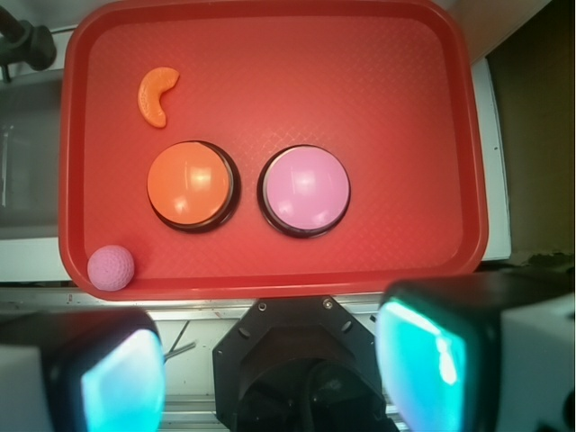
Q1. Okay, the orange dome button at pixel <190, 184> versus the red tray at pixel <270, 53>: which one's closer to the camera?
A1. The orange dome button

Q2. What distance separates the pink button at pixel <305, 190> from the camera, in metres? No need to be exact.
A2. 0.25 m

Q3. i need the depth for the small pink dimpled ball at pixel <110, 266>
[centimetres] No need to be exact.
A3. 25 cm

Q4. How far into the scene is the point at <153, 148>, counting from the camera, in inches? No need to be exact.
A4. 11 in

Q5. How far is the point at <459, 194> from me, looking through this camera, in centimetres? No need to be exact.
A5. 29 cm

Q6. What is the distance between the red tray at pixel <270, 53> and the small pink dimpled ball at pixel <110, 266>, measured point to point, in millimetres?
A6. 256 mm

